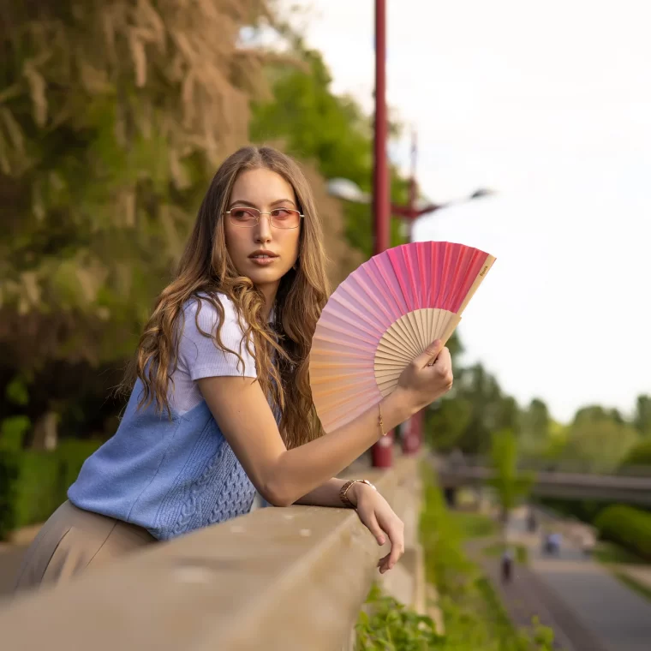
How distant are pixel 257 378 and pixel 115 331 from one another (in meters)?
9.68

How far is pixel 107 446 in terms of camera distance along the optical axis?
2619 mm

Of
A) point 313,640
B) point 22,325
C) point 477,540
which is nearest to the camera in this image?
point 313,640

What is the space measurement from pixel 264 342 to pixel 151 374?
33 cm

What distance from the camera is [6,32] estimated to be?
904 centimetres

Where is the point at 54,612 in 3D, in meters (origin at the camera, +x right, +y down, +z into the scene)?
(-0.26, 0.27, 0.97)

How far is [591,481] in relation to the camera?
72.9 metres

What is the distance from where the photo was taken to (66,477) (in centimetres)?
1794

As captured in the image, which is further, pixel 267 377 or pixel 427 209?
pixel 427 209

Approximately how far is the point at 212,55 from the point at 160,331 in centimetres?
775

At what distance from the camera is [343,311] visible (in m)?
2.71

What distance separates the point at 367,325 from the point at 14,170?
7150 millimetres

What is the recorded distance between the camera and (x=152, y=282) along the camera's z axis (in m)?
10.5

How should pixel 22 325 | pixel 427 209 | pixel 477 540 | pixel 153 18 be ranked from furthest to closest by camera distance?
pixel 477 540 → pixel 427 209 → pixel 22 325 → pixel 153 18

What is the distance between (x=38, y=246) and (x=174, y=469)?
8.00 meters

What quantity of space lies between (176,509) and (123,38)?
7081mm

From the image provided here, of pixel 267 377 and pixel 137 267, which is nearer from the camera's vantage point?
pixel 267 377

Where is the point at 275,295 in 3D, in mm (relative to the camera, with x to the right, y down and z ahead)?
(-151, -92, 3072)

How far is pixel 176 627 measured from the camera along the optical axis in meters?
1.00

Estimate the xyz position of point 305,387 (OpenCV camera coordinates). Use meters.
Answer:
(-0.06, 0.18, 2.97)

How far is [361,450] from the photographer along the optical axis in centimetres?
254

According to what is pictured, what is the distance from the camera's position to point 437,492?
3091cm
